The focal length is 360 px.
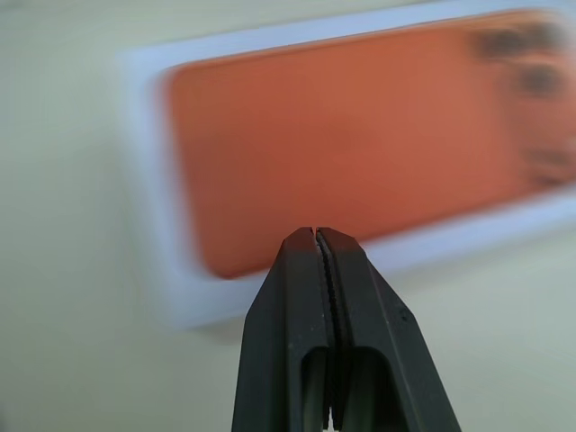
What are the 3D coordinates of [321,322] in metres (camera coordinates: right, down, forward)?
(0.007, 0.019, 0.062)

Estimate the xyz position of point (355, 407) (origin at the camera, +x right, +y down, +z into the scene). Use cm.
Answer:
(1.3, 3.4, 6.2)

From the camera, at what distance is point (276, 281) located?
0.237 ft

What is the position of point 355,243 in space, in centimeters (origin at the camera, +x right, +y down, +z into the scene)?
(1.7, 0.6, 8.1)

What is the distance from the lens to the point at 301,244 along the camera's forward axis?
0.268 ft

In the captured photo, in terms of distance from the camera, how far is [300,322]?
0.201 ft

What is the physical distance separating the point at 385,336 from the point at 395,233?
46 millimetres

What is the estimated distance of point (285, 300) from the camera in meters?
0.07

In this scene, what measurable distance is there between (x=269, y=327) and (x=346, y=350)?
0.55 inches

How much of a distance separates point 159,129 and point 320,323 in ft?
0.26

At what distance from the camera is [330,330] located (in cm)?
6.3

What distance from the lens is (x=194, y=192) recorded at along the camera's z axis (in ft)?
0.33

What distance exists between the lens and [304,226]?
98 millimetres

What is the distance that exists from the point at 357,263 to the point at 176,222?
5.5cm

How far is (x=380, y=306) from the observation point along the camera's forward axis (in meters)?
0.07

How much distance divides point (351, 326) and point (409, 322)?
13 mm

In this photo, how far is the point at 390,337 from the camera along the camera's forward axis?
2.37 inches
